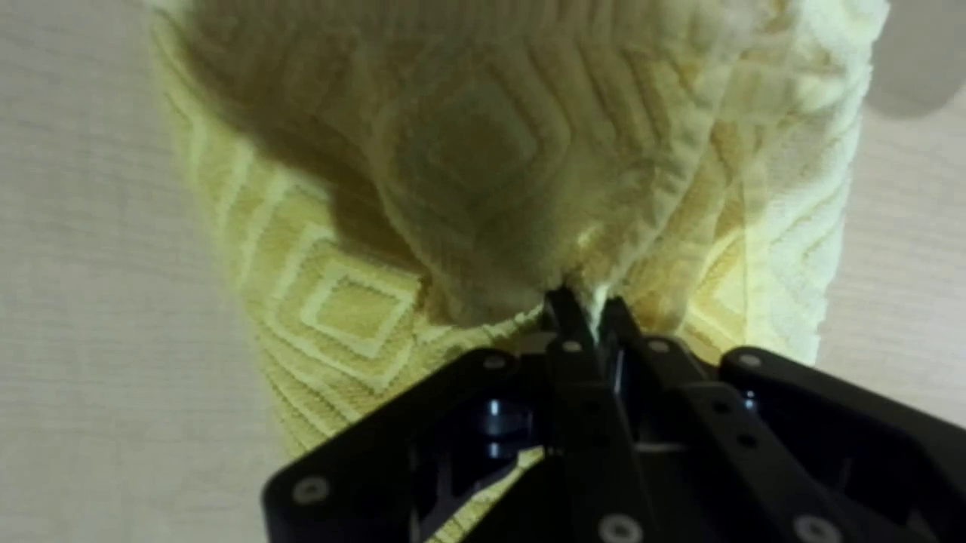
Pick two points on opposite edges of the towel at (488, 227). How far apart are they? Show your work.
Real size ~ 18.5 cm
Edge pixels: (215, 227), (843, 227)
Size in pixels = 843 - 215 = 628 px
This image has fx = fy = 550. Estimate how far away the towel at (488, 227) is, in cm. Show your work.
Depth = focal length * real size / size in pixels = 550 * 18.5 / 628 = 16.2 cm
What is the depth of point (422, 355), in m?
0.161
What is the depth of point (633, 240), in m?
0.148
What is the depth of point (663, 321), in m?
0.156
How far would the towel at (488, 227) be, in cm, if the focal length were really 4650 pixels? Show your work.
Depth = focal length * real size / size in pixels = 4650 * 18.5 / 628 = 137.0 cm
